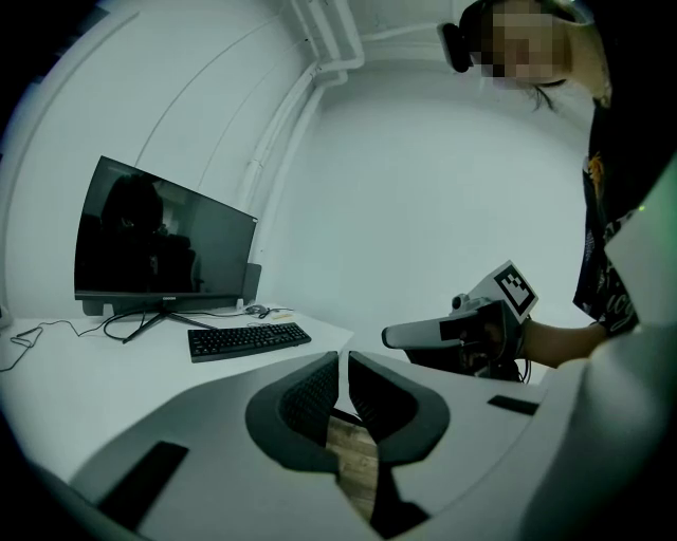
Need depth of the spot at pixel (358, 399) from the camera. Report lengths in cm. 9.2 cm.
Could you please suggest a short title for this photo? Gripper's view of a desk
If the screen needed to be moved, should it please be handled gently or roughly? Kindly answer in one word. Gently
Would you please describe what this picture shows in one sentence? A wide-angle view past a gripper's dark jaws shows a white desk with a switched-off monitor, a black keyboard and some cables, while a person in a dark patterned top holds a device with a black-and-white square marker on the right.
